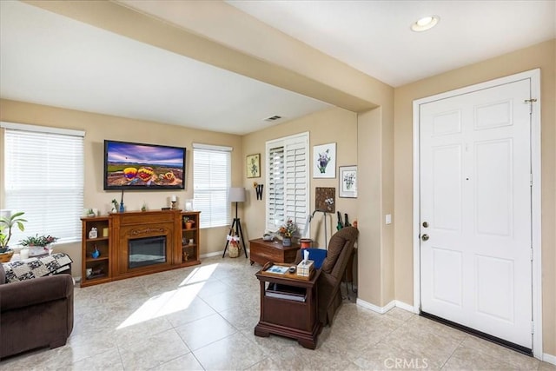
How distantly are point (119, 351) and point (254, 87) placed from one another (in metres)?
3.01

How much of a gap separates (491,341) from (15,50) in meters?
5.05

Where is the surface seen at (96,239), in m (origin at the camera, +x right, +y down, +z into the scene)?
(-2.80, 0.83, 4.03)

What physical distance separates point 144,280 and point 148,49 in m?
3.39

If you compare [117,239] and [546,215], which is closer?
[546,215]

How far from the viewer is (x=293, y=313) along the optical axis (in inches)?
95.0

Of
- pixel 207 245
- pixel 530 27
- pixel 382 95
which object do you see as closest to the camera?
pixel 530 27

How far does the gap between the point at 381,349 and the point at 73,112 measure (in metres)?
5.16

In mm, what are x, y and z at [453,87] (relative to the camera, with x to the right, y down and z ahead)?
(1794, -1006, 2672)

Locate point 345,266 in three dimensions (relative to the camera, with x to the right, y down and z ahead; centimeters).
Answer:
(71, 86, 276)

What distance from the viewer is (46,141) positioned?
388 cm

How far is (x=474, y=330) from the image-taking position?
2545 mm

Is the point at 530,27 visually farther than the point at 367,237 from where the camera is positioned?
No

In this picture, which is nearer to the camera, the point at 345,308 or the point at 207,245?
the point at 345,308

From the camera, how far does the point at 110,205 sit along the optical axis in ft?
14.4

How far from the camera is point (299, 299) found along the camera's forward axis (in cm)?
239

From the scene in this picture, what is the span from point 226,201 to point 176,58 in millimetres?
3723

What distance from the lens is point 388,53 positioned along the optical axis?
236cm

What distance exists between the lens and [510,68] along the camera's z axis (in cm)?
233

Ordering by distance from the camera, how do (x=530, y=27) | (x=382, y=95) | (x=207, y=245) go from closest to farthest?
(x=530, y=27)
(x=382, y=95)
(x=207, y=245)

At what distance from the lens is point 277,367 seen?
6.82 feet

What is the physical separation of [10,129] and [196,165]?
8.90 feet

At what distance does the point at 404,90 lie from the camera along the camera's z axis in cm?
306
